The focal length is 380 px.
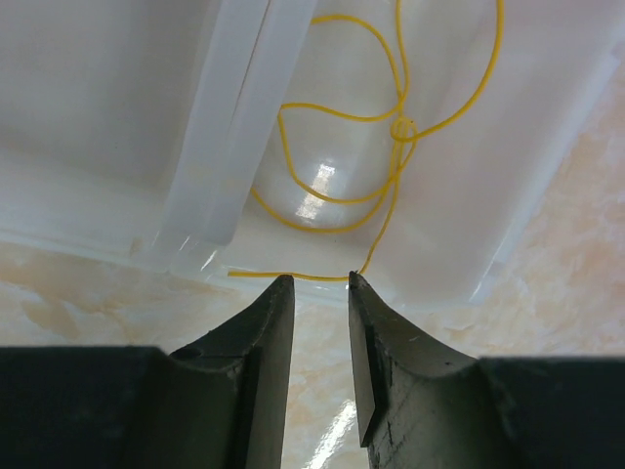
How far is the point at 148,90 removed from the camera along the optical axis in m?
0.161

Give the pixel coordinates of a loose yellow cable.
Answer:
[402, 127]

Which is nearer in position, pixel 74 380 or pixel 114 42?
pixel 74 380

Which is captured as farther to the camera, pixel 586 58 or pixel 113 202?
pixel 113 202

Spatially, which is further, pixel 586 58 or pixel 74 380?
pixel 586 58

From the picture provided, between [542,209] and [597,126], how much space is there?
61 millimetres

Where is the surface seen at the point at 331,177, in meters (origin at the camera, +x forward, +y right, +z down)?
(0.201, 0.007, -0.030)

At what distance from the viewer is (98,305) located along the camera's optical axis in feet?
0.631

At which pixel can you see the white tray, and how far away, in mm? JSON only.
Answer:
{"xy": [225, 147], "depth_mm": 104}

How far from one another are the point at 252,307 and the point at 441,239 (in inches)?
4.17

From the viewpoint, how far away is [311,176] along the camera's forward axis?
0.197 meters

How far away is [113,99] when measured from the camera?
158 mm

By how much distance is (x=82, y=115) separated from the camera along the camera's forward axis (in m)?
0.157

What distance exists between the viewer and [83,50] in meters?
0.149

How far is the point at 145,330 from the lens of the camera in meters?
0.205

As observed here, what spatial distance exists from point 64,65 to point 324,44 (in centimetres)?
10.8

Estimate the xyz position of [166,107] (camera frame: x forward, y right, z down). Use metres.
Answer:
(0.165, -0.066, -0.055)

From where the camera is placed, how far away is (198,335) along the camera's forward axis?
0.216m

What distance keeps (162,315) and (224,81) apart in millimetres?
148
